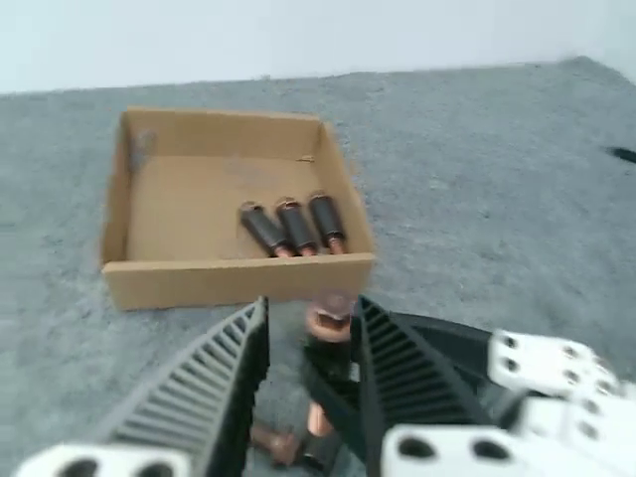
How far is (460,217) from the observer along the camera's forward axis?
387 millimetres

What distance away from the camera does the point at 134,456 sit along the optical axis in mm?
71

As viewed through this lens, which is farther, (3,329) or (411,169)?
(411,169)

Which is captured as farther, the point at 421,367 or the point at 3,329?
the point at 3,329

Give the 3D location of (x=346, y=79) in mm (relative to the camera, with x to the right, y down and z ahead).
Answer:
(32, -189, 523)

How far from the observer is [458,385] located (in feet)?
0.293

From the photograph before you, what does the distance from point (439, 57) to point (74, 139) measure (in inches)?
17.10

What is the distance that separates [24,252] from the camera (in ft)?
0.924

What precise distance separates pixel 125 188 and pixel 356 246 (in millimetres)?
173

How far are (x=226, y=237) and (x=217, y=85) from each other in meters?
0.216

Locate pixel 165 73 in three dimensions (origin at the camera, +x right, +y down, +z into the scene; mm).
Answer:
(-150, -164, 439)

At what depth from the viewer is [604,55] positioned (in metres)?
0.683

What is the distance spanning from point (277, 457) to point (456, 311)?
0.165 m

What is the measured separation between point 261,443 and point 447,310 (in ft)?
0.530

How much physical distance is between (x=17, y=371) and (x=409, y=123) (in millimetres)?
399

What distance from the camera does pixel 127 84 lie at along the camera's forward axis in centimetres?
43.2

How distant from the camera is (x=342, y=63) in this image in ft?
1.698

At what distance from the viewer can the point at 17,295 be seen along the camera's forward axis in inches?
10.29

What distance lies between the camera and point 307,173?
38.6 cm

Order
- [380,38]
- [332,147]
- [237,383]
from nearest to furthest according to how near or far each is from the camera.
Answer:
[237,383] < [332,147] < [380,38]

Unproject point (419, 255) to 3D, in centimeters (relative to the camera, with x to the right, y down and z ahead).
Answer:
(7.9, 1.1, 35.2)

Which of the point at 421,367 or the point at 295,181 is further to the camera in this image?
the point at 295,181

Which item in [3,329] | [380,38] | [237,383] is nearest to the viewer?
[237,383]
